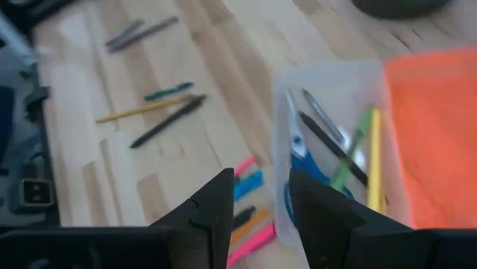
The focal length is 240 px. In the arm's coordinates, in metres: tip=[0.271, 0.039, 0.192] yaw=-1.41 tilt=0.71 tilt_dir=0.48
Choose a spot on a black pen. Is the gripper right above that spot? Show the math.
Black pen: at (194, 104)
Spot straight below the gripper: (290, 201)
Gap right in the image ≈ -0.137 m
Gap up in the image ≈ 0.145 m
Image right, in the arm's axes = (cos(yaw), sin(yaw)) = (cos(-1.41), sin(-1.41)) = (0.160, -0.987)
Image up, in the arm's axes = (-sin(yaw), cos(yaw)) = (0.987, 0.160)
Move = gap right × image right + gap up × image up = -0.137 × (0.160, -0.987) + 0.145 × (0.987, 0.160) = (0.121, 0.158) m
Goal = tip + move = (0.271, 0.039) + (0.121, 0.158) = (0.392, 0.197) m
Distance to move = √(0.121² + 0.158²) = 0.199 m
Lined up (within 0.02 m)? 0.199 ≥ 0.02, so no
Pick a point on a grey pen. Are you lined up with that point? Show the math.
Grey pen: at (337, 134)
Spot straight below the gripper: (290, 201)
Gap right in the image ≈ 0.063 m
Gap up in the image ≈ 0.080 m
Image right, in the arm's axes = (cos(yaw), sin(yaw)) = (cos(-1.41), sin(-1.41)) = (0.160, -0.987)
Image up, in the arm's axes = (-sin(yaw), cos(yaw)) = (0.987, 0.160)
Move = gap right × image right + gap up × image up = 0.063 × (0.160, -0.987) + 0.080 × (0.987, 0.160) = (0.089, -0.049) m
Goal = tip + move = (0.271, 0.039) + (0.089, -0.049) = (0.360, -0.010) m
Distance to move = √(0.089² + (-0.049)²) = 0.102 m
Lined up (within 0.02 m)? 0.102 ≥ 0.02, so no
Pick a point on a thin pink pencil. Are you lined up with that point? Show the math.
Thin pink pencil: at (265, 235)
Spot straight below the gripper: (290, 201)
Gap right in the image ≈ -0.031 m
Gap up in the image ≈ -0.041 m
Image right, in the arm's axes = (cos(yaw), sin(yaw)) = (cos(-1.41), sin(-1.41)) = (0.160, -0.987)
Image up, in the arm's axes = (-sin(yaw), cos(yaw)) = (0.987, 0.160)
Move = gap right × image right + gap up × image up = -0.031 × (0.160, -0.987) + (-0.041) × (0.987, 0.160) = (-0.045, 0.024) m
Goal = tip + move = (0.271, 0.039) + (-0.045, 0.024) = (0.226, 0.063) m
Distance to move = √((-0.045)² + 0.024²) = 0.051 m
Lined up (within 0.02 m)? 0.051 ≥ 0.02, so no
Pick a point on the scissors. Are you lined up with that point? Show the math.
Scissors: at (303, 163)
Spot straight below the gripper: (290, 201)
Gap right in the image ≈ 0.019 m
Gap up in the image ≈ 0.044 m
Image right, in the arm's axes = (cos(yaw), sin(yaw)) = (cos(-1.41), sin(-1.41)) = (0.160, -0.987)
Image up, in the arm's axes = (-sin(yaw), cos(yaw)) = (0.987, 0.160)
Move = gap right × image right + gap up × image up = 0.019 × (0.160, -0.987) + 0.044 × (0.987, 0.160) = (0.046, -0.012) m
Goal = tip + move = (0.271, 0.039) + (0.046, -0.012) = (0.317, 0.027) m
Distance to move = √(0.046² + (-0.012)²) = 0.048 m
Lined up (within 0.02 m)? 0.048 ≥ 0.02, so no
